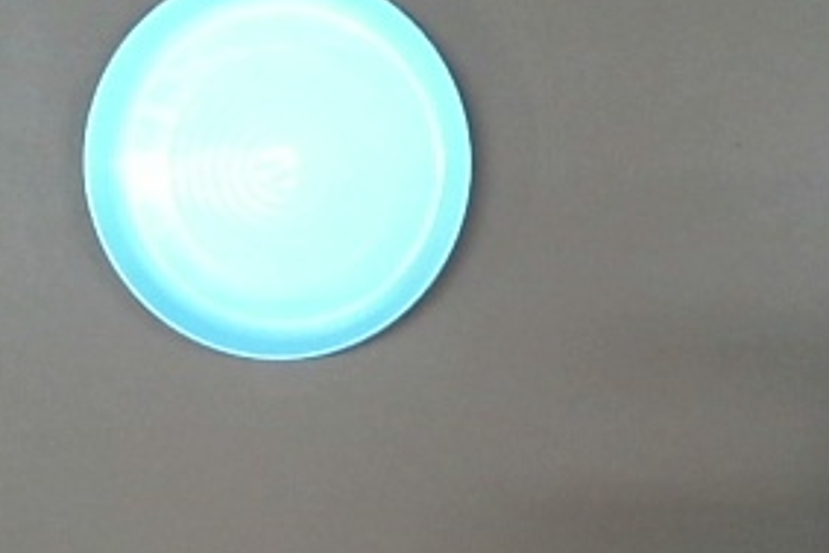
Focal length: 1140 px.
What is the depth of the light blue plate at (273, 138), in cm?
54.6
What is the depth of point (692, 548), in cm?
57.5
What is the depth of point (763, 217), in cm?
55.4
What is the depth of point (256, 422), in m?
0.573
